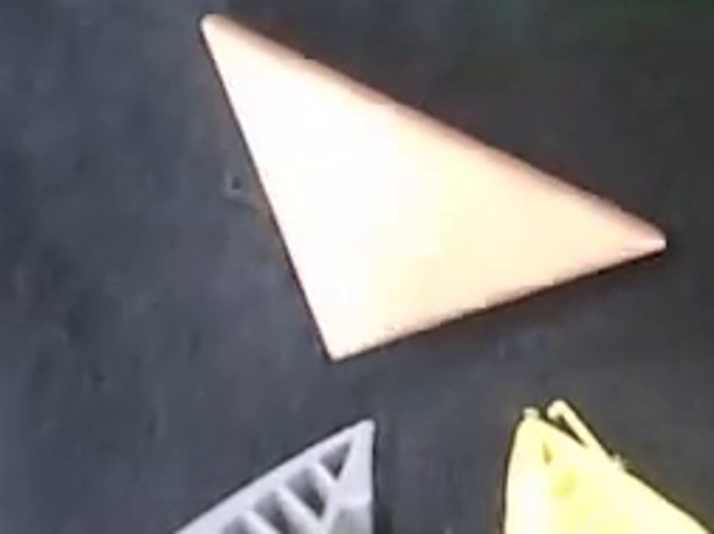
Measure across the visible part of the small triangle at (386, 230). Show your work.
True size ≈ 2.7 cm
Edges: (327, 355), (438, 123)
Apparent size = sqrt((438 - 327)^2 + (355 - 123)^2) = 257 px
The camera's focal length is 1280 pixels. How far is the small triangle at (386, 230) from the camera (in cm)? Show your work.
Distance from the camera = focal length * true size / apparent size = 1280 * 2.7 / 257 = 13.4 cm
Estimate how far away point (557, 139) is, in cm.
13.3
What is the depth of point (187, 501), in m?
0.14
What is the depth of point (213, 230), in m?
0.14
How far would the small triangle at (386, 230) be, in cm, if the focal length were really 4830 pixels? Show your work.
Distance from the camera = focal length * true size / apparent size = 4830 * 2.7 / 257 = 50.7 cm
